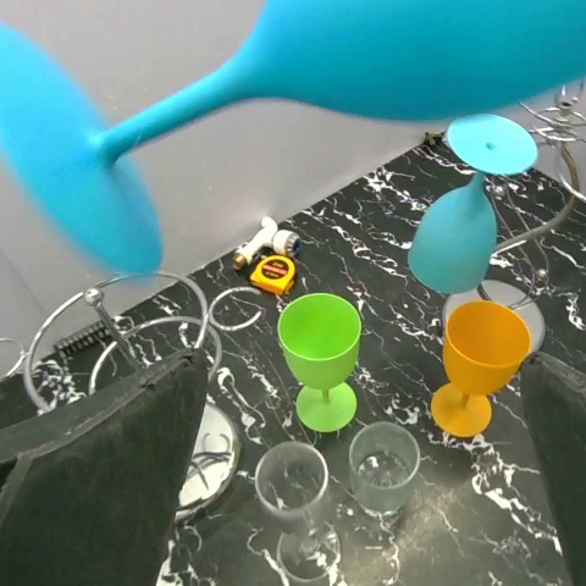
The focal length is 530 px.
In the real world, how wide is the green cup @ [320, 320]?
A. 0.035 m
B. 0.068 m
B. 0.068 m
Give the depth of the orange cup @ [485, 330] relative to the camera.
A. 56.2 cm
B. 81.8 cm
A. 56.2 cm
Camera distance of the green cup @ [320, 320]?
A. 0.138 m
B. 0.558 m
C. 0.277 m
B. 0.558 m
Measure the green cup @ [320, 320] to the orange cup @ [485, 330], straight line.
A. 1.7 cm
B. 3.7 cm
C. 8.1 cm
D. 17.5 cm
D. 17.5 cm
